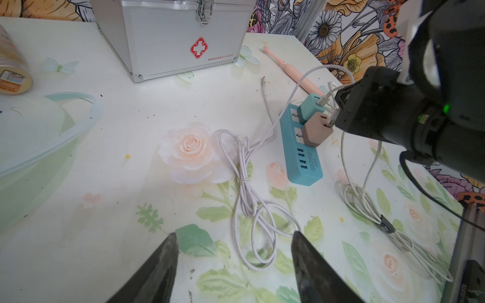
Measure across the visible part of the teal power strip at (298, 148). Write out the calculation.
Actual span ≈ 15.5 cm
Edge pixels: (287, 107), (308, 185)
Span in pixels = sqrt((308 - 287)^2 + (185 - 107)^2) = 81 px
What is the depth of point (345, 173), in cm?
35.8
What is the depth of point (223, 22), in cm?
32.8
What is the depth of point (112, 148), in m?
0.23
